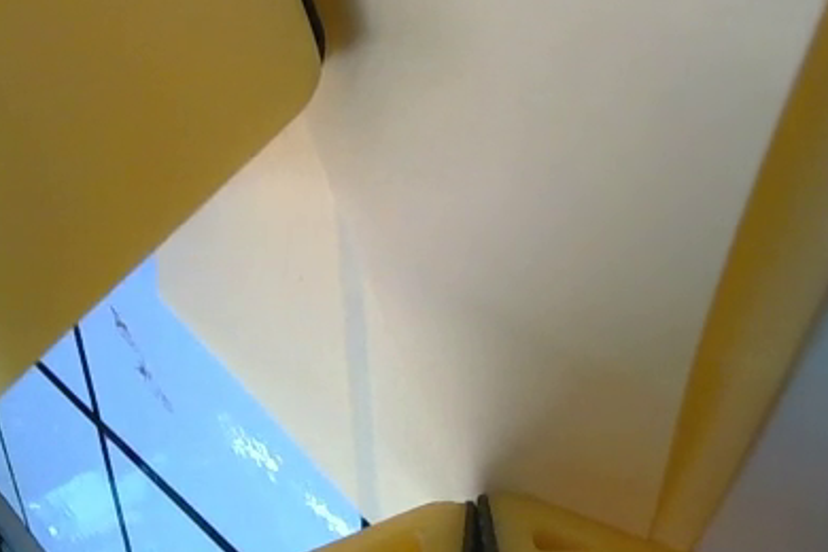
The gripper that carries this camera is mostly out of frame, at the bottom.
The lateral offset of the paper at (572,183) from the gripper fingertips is 0.7 centimetres right.
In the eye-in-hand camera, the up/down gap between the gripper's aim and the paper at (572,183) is 4.4 centimetres up.
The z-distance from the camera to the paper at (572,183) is 7.2 centimetres.
